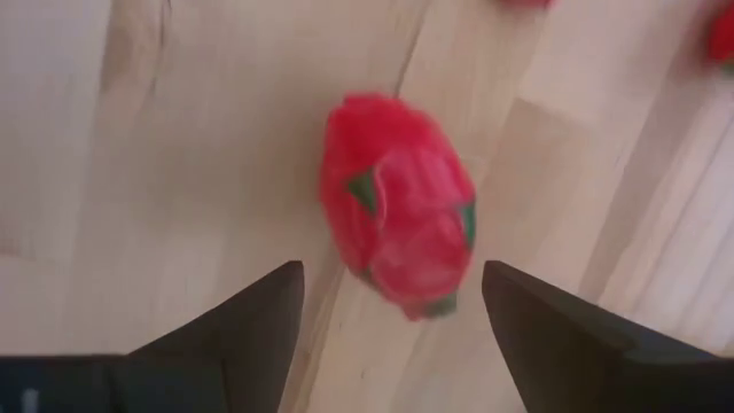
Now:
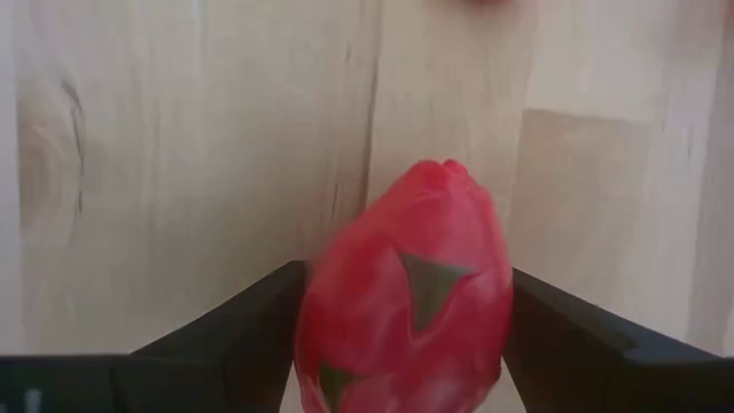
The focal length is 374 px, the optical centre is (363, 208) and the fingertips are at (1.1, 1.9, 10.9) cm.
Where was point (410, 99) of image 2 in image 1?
[435, 67]
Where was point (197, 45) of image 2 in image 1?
out of view
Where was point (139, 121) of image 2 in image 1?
[217, 28]
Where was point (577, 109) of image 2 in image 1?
[551, 104]
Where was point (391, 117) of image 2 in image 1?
[418, 78]
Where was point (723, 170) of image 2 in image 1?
[632, 180]
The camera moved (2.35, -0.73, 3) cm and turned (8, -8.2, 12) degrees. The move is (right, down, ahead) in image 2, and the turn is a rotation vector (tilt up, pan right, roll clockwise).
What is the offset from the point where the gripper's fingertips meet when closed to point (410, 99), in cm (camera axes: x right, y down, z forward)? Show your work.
Same point in image 1: (435, 67)
Lens distortion: small
With the camera's turn undone = (435, 67) rotated by (-8, 8.2, -12) degrees = (462, 103)
Disparity in x = 462 - 410 = 52 px
Pixels from centre = 462 - 363 = 99 px
Depth = (focal length * move right - pixels from centre * move ahead) / disparity = (374 * 2.35 - 99 * 3) / 52 = (878.9 - 297) / 52 = 581.9 / 52 = 11.2 cm
Right of the camera = (x - centre x) * depth / focal length = (410 - 363) * 11.2 / 374 = 1.4 cm
Down from the camera = (y - centre y) * depth / focal length = (99 - 208) * 11.2 / 374 = -3.3 cm
Offset = (right, down, depth) - fingertips = (1.4, -3.3, 11.2) - (1.1, 1.9, 10.9) = (0.3, -5.2, 0.3) cm
If I closed now, would that point be between the fingertips? no
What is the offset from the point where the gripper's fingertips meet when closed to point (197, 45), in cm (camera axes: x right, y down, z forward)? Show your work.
Same point in image 1: out of view, so can't triangulate
Depth by eye ~ 10.1 cm
Right of the camera = (x - centre x) * depth / focal length = (197 - 363) * 10.1 / 374 = -4.5 cm
Down from the camera = (y - centre y) * depth / focal length = (45 - 208) * 10.1 / 374 = -4.4 cm
Offset = (right, down, depth) - fingertips = (-4.5, -4.4, 10.1) - (1.1, 1.9, 10.9) = (-5.6, -6.3, -0.8) cm
If I closed now, would that point be between the fingertips? no
